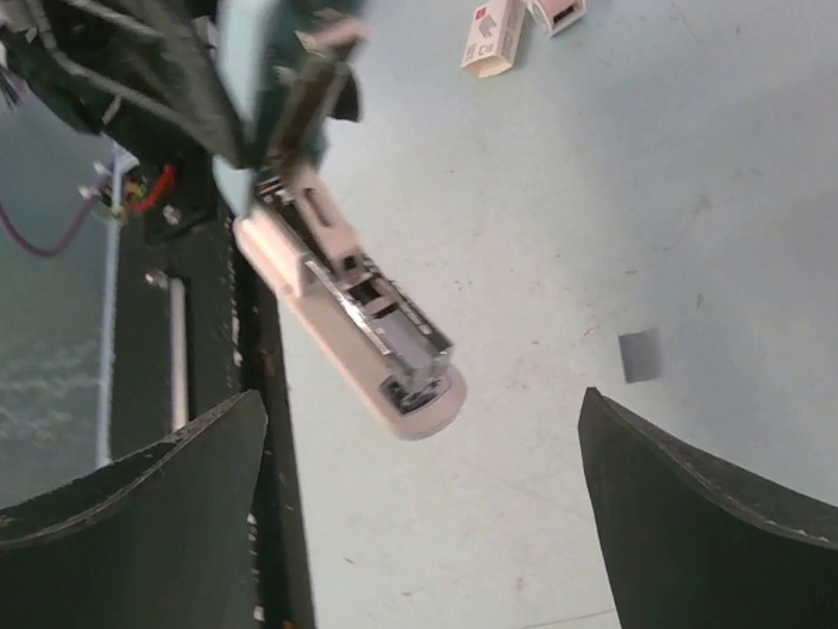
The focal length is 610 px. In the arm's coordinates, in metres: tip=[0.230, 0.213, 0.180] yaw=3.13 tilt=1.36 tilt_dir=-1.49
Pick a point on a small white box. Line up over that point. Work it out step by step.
Small white box: pixel (489, 55)
Spot straight below the gripper: (557, 513)
Offset right in the picture ≈ -0.011 m
Offset up in the picture ≈ 0.292 m
Picture right, in the arm's axes = (cos(yaw), sin(yaw)) = (cos(3.13), sin(3.13)) = (-1.000, 0.012)
Picture up, in the arm's axes = (-sin(yaw), cos(yaw)) = (-0.012, -1.000)
Move = offset right * picture right + offset up * picture up = -0.011 * (-1.000, 0.012) + 0.292 * (-0.012, -1.000) = (0.007, -0.292) m
Goal = tip + move = (0.230, 0.213) + (0.007, -0.292) = (0.237, -0.079) m
Length of the move = sqrt(0.007^2 + (-0.292)^2) = 0.292 m
Lined up to begin with (within 0.02 m)? 0.292 >= 0.02, so no
